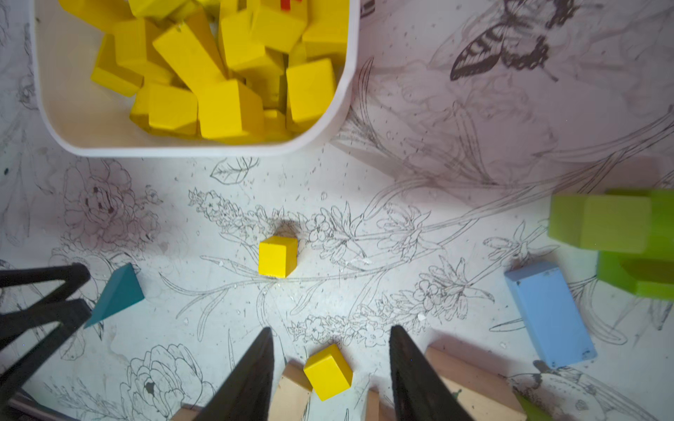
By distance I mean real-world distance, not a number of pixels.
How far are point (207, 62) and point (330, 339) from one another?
22.7 centimetres

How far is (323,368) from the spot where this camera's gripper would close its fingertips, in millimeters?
128

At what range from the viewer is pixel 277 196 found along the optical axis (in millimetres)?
212

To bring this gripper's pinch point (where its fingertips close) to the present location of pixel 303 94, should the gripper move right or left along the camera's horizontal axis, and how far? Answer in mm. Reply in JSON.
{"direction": "left", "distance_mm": 18}

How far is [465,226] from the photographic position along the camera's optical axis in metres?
0.179

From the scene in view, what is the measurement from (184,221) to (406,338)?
0.766 ft

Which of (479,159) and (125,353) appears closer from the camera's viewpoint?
(479,159)

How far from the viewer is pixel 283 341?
222 millimetres

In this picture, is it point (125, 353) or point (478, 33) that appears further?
point (125, 353)

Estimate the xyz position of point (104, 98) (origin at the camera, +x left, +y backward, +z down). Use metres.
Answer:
(0.208, -0.217, -0.092)

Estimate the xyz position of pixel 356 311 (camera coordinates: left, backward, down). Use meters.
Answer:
(-0.022, -0.204, 0.084)

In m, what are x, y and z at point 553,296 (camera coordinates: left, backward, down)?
(-0.147, -0.156, 0.056)

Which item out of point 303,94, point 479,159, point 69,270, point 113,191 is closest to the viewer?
point 303,94

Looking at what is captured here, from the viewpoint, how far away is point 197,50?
0.162 meters

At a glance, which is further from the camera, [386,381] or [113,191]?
[113,191]

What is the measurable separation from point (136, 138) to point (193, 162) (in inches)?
2.01

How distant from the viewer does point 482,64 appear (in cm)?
16.9

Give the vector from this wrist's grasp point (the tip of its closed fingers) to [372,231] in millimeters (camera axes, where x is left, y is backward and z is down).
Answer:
(-34, -100, -31)

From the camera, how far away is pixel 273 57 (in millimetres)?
164

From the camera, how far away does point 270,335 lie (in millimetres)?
90

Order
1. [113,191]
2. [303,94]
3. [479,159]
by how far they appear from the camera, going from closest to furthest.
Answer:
1. [303,94]
2. [479,159]
3. [113,191]

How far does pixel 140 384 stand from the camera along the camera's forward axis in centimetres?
26.9

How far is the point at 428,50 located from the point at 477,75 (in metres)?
0.039

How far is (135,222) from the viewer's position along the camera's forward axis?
9.95 inches

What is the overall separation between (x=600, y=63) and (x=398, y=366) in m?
0.217

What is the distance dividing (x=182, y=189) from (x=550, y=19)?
31.9cm

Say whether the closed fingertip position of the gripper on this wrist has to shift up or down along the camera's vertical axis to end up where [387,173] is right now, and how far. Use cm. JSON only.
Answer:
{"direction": "up", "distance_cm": 7.5}
